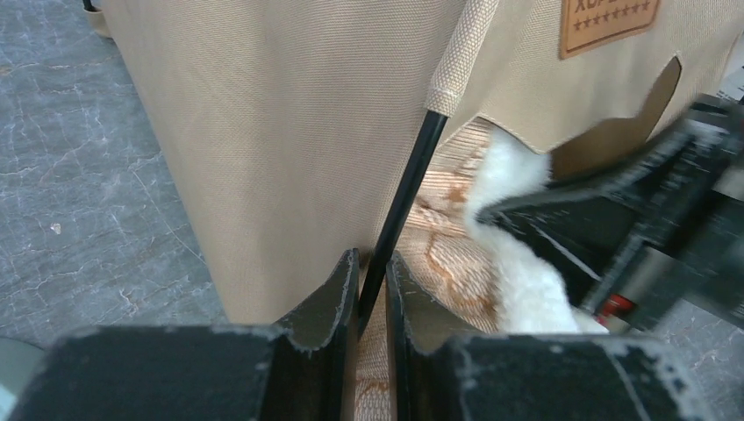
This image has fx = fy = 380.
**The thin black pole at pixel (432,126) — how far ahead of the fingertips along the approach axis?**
0.011 m.

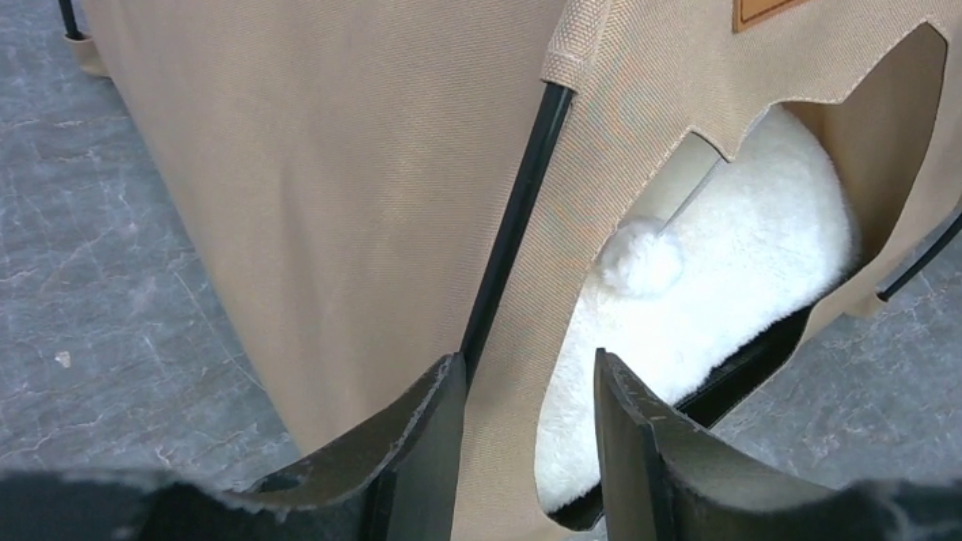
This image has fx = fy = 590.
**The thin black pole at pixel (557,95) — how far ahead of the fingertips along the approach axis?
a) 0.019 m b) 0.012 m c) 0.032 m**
c

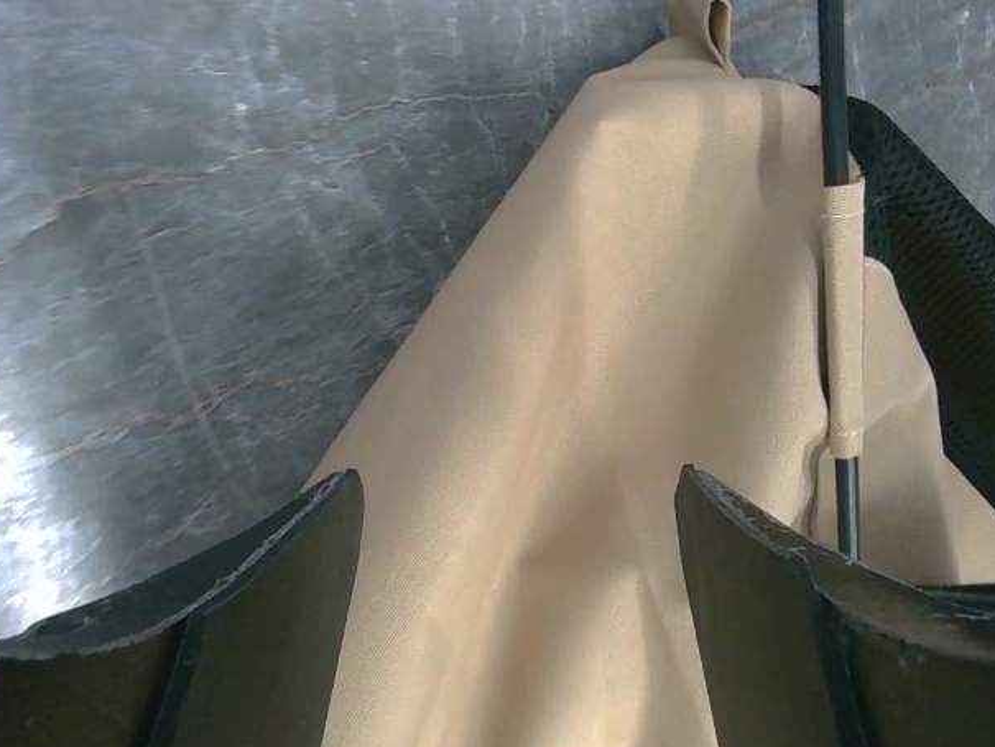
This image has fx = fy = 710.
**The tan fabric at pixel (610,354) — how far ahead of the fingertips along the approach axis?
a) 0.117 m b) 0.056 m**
b

